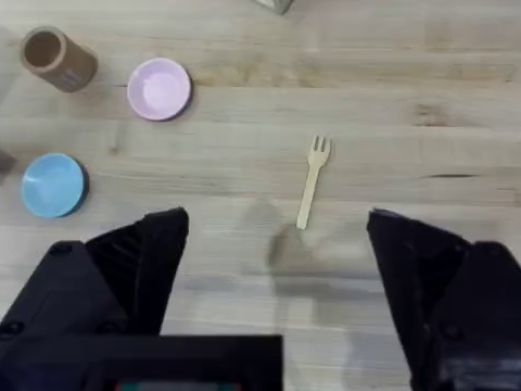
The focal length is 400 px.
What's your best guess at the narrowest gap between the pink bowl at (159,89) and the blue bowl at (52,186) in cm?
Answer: Roughly 9.5 cm.
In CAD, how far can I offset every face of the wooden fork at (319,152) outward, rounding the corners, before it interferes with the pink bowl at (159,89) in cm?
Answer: Roughly 15.7 cm.
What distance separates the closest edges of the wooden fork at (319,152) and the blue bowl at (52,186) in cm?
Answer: Roughly 25.7 cm.
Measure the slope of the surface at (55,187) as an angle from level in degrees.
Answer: Roughly 1°.
